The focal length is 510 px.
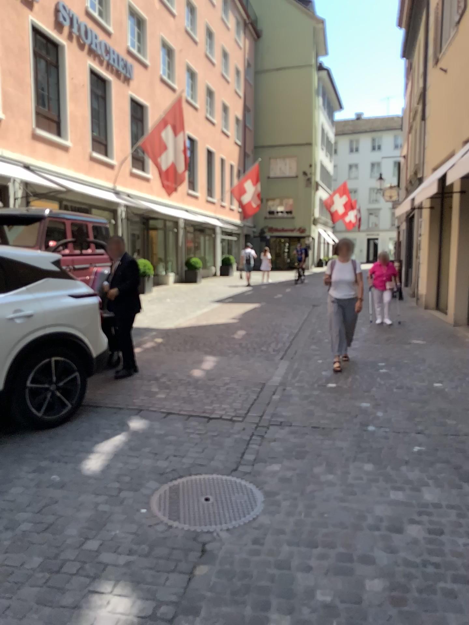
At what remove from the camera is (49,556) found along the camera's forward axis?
2584 millimetres

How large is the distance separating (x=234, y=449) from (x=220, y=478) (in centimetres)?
56

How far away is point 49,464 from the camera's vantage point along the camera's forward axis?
3.67 meters

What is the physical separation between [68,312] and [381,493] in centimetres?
295

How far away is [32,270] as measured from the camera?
15.1 ft

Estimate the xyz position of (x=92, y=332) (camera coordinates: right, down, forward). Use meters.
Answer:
(-1.36, 0.20, 4.90)

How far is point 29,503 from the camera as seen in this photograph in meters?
3.12

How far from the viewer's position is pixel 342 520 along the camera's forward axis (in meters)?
2.95

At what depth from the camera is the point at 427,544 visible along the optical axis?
2.68 metres

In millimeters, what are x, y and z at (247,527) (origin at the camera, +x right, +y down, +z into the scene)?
(64, 1230, 2908)

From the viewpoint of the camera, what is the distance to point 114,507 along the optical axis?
10.1 ft

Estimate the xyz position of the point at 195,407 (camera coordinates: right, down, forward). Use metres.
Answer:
(-0.39, 0.94, 4.96)

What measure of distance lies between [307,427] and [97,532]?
7.23 ft

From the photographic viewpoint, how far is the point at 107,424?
14.6 ft

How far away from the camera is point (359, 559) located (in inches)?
101

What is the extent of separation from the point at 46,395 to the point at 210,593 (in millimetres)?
2644

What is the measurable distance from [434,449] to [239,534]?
6.22 feet
